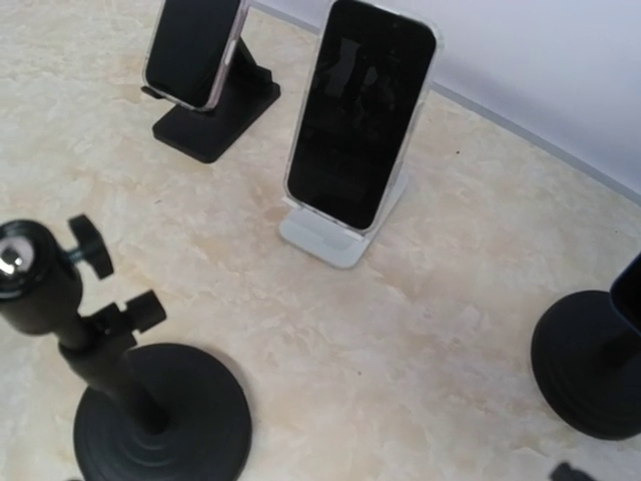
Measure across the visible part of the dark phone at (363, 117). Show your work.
Actual span ≈ 6.9 cm
Edges: (307, 97), (406, 132)
Apparent span = √((406 − 307)² + (132 − 97)²) = 105 px
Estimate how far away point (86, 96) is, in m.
0.472
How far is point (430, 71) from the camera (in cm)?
28.3
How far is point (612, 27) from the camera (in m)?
0.373
